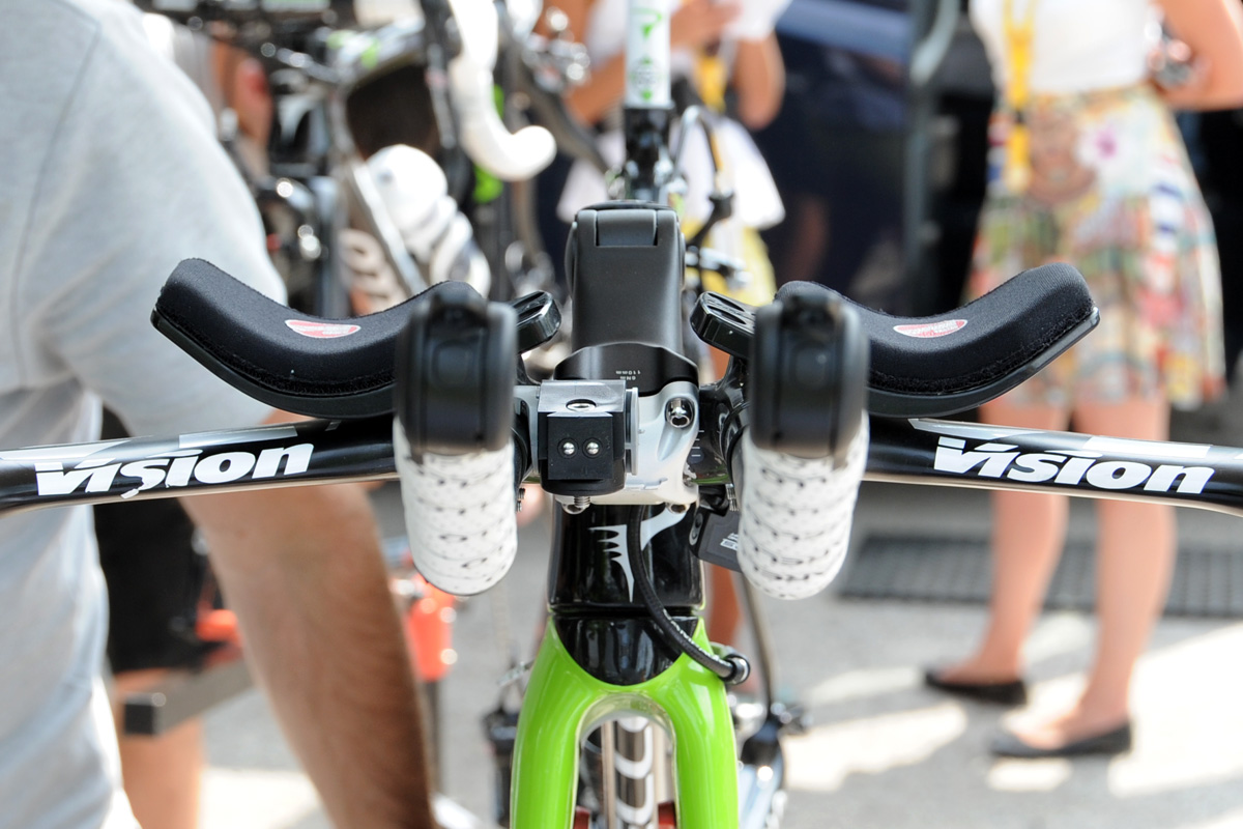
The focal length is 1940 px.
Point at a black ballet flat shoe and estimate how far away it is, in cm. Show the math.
Location: (1068, 749)
Edges: (992, 749), (1130, 742)
Span in pixels = sqrt((1130 - 992)**2 + (749 - 742)**2) = 138 px
Actual span ~ 18.0 cm
Distance from the camera = focal length * actual span / span in pixels = 1940 * 18.0 / 138 = 253.0 cm
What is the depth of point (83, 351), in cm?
134.0
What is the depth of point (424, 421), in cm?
94.5
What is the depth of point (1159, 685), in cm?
275.6
